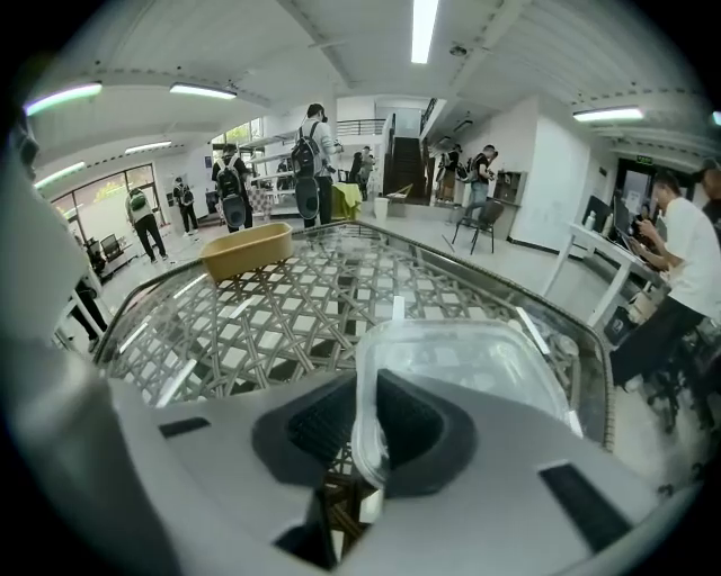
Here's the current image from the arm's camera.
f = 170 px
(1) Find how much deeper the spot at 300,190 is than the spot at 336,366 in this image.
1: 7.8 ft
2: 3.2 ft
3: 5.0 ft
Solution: 3
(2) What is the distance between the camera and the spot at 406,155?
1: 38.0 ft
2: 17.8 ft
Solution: 2
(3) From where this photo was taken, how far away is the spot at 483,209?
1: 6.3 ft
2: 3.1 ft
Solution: 1
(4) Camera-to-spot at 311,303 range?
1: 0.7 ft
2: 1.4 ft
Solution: 1
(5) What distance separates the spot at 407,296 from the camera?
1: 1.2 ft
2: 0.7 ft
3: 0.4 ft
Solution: 2
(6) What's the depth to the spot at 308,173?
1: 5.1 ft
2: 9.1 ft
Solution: 1
